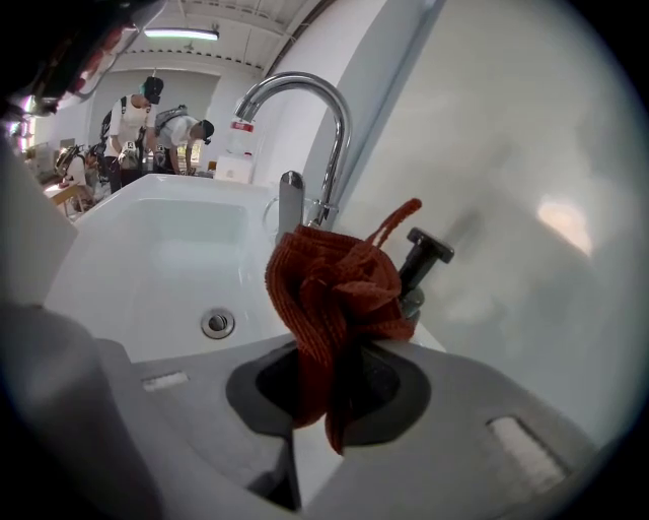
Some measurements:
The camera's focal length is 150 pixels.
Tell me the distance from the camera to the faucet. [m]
0.155
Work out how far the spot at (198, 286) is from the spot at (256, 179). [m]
1.033
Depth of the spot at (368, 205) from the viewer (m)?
0.419
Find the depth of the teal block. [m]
no teal block visible
